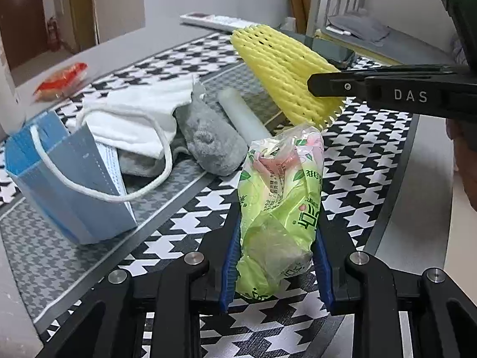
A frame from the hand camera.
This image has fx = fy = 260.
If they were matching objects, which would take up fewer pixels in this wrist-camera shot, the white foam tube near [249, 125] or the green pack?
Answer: the white foam tube
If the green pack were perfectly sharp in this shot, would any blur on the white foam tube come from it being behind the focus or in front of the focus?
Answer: behind the focus
